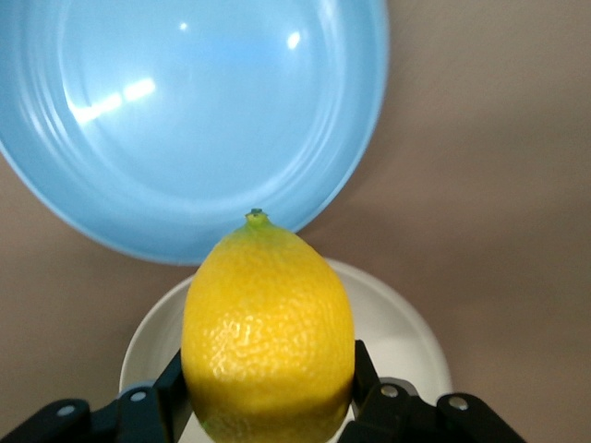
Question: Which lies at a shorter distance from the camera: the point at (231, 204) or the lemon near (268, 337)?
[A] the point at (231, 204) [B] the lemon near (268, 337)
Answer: B

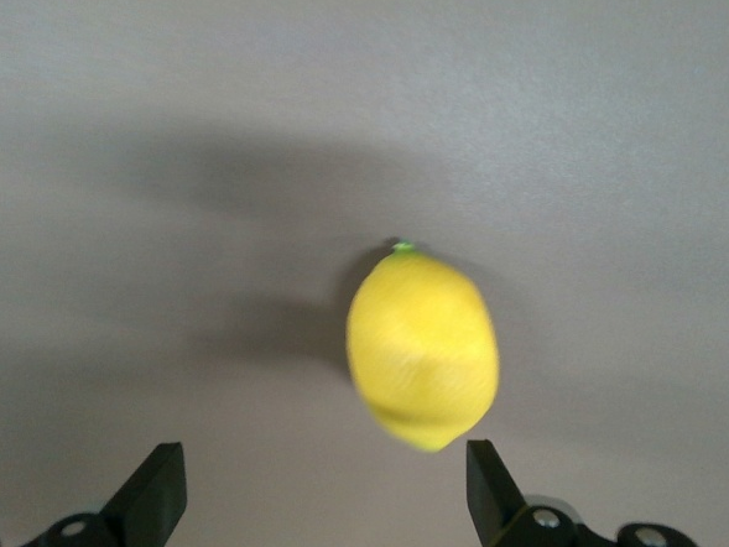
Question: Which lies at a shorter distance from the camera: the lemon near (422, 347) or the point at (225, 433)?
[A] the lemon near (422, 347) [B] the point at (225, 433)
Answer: A

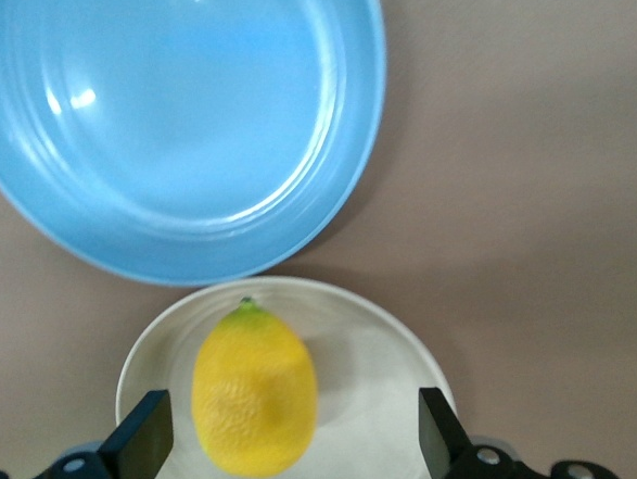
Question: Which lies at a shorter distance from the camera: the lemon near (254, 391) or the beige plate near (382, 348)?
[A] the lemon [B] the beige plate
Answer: A

